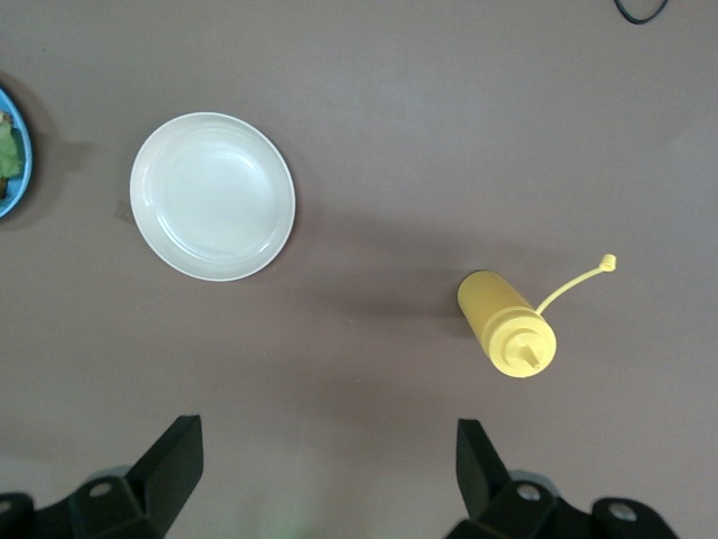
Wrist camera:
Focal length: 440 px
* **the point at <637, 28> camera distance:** 46.9 cm
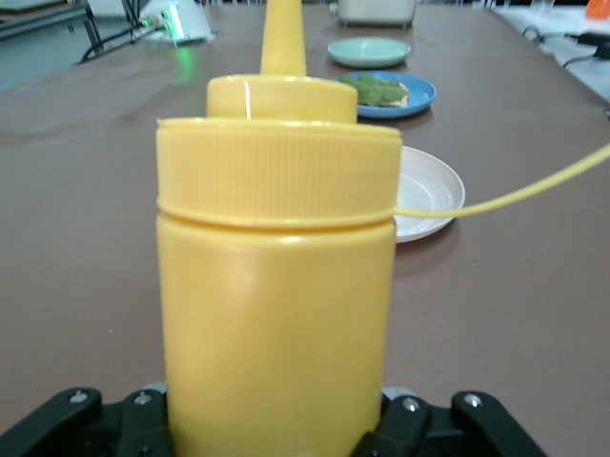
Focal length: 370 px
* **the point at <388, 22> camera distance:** 117.2 cm
